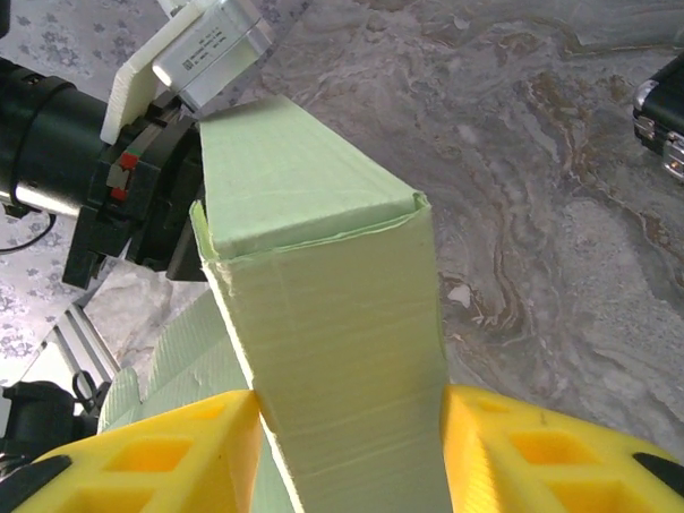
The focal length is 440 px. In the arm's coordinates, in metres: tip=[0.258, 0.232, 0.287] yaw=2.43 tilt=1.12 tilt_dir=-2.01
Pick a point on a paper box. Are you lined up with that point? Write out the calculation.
Paper box: pixel (334, 310)
Where the gripper would land if it went straight down: (350, 409)
Offset right in the picture ~ 0.008 m (measured in the arm's xy plane; from this camera angle, the point appears left of the landing spot)
Offset up in the picture ~ 0.012 m
Picture right, in the arm's axes = (cos(yaw), sin(yaw)) = (cos(2.43), sin(2.43)) = (-0.757, 0.653)
Picture up, in the arm's axes = (-sin(yaw), cos(yaw)) = (-0.653, -0.757)
Move = offset right * picture right + offset up * picture up = 0.008 * (-0.757, 0.653) + 0.012 * (-0.653, -0.757) = (-0.014, -0.004) m
Target = tip + move = (0.258, 0.232) + (-0.014, -0.004) = (0.244, 0.228) m
Length of the move = sqrt((-0.014)**2 + (-0.004)**2) = 0.015 m
Lined up (within 0.02 m)? 0.015 < 0.02, so yes
